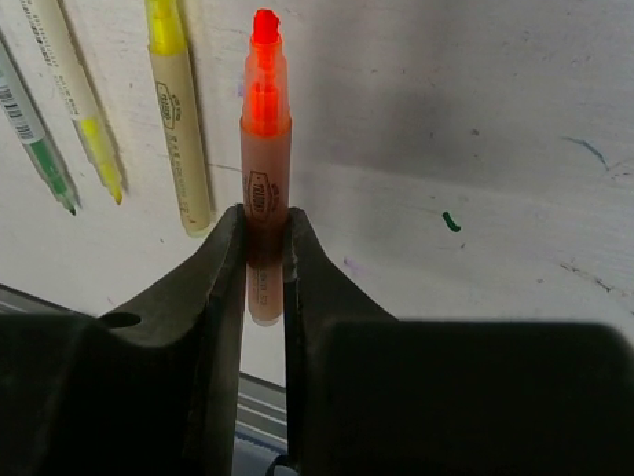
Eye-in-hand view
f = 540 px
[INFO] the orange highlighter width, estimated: 0.011 m
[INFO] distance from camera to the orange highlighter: 0.111 m
